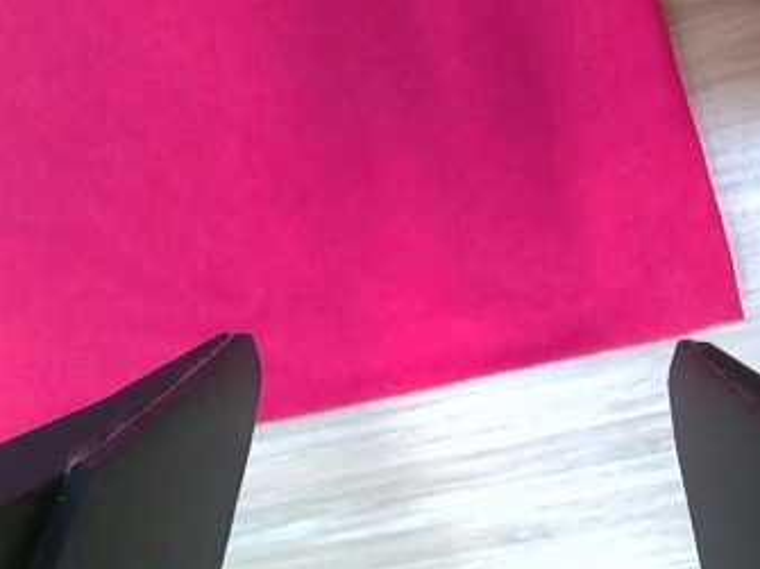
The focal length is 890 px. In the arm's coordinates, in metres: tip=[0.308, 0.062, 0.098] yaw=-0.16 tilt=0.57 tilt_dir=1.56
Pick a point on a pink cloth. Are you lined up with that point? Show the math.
Pink cloth: pixel (175, 26)
Going straight down, the gripper lands at: (493, 220)
Error right in the picture ~ -0.079 m
Error up in the picture ~ 0.048 m
Picture right, in the arm's axes = (cos(yaw), sin(yaw)) = (cos(-0.16), sin(-0.16)) = (0.987, -0.159)
Picture up, in the arm's axes = (-sin(yaw), cos(yaw)) = (0.159, 0.987)
Move = error right * picture right + error up * picture up = -0.079 * (0.987, -0.159) + 0.048 * (0.159, 0.987) = (-0.070, 0.060) m
Goal = tip + move = (0.308, 0.062) + (-0.070, 0.060) = (0.238, 0.122) m
Distance to move = sqrt((-0.070)**2 + 0.060**2) = 0.092 m
Lined up (within 0.02 m)? 0.092 >= 0.02, so no
